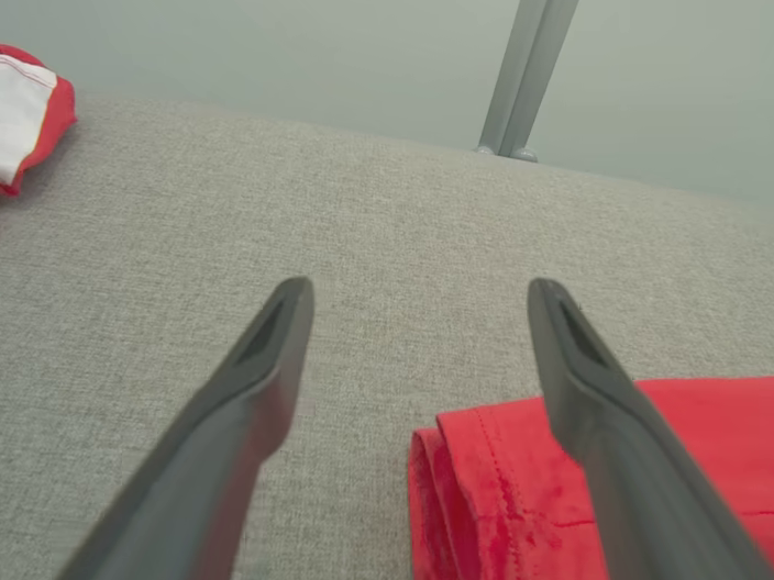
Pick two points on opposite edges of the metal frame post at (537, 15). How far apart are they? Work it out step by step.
Actual span: about 6.9 cm
Edge pixels: (517, 9), (569, 25)
Span in pixels = sqrt((569 - 517)^2 + (25 - 9)^2) = 54 px
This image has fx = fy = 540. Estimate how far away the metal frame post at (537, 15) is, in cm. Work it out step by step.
Depth = focal length * actual span / span in pixels = 540 * 6.9 / 54 = 69.0 cm
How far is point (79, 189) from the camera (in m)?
0.273
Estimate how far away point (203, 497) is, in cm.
6.4
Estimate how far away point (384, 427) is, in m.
0.195
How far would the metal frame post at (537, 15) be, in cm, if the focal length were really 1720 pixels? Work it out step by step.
Depth = focal length * actual span / span in pixels = 1720 * 6.9 / 54 = 219.8 cm
